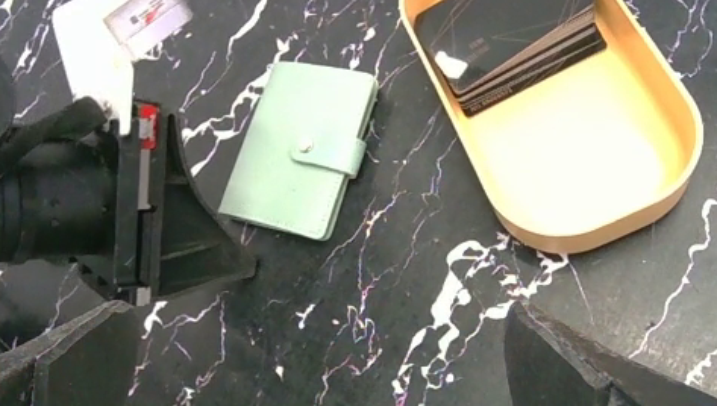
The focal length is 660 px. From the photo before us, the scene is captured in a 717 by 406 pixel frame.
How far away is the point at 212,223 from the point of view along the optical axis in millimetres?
358

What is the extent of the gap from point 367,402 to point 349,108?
16.9 centimetres

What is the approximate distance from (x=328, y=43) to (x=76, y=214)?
21.2 cm

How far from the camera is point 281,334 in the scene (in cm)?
37.9

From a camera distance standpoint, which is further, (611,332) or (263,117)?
(263,117)

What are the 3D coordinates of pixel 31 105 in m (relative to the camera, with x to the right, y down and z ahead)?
(-0.259, -0.077, 0.520)

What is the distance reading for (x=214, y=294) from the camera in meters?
0.403

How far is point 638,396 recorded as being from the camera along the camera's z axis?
8.6 cm

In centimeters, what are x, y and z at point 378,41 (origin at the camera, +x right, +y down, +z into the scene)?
(1.2, -10.2, 42.5)

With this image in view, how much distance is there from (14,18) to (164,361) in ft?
1.152

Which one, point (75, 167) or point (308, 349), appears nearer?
point (75, 167)

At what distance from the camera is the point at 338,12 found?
445 millimetres

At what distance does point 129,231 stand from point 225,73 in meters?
0.191

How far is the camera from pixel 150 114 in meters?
0.302

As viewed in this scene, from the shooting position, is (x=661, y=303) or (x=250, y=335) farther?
(x=250, y=335)

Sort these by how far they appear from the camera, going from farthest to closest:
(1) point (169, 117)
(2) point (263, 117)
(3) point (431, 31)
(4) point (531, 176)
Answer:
(2) point (263, 117) > (3) point (431, 31) > (4) point (531, 176) > (1) point (169, 117)

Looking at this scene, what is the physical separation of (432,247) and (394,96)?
0.331 ft

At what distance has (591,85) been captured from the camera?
36.1 centimetres

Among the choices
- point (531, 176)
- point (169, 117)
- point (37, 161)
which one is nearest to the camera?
point (37, 161)

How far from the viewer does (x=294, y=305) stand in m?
0.382

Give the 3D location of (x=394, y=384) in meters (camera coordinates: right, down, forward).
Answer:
(0.019, 0.097, 0.346)

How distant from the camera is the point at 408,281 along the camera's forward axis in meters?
0.363

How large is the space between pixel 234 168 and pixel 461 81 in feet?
0.497
